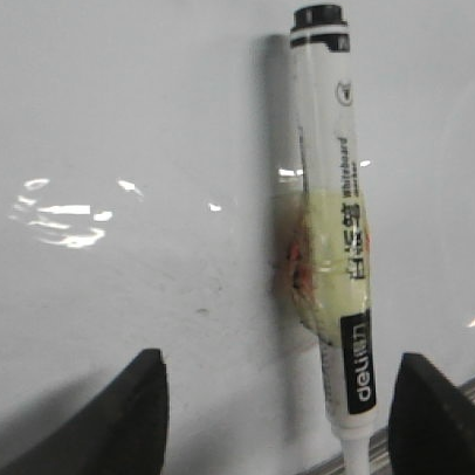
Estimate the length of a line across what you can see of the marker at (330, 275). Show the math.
Real size ≈ 11.6 cm
Edge pixels: (319, 5), (338, 437)
Size in the image = √((338 − 319)² + (437 − 5)²) = 432 px
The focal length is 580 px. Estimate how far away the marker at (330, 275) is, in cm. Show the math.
Depth = focal length × real size / size in the image = 580 × 11.6 / 432 = 15.6 cm
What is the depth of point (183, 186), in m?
0.153
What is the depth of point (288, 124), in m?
0.172
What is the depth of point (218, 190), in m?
0.160
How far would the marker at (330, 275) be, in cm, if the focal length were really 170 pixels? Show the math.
Depth = focal length × real size / size in the image = 170 × 11.6 / 432 = 4.6 cm
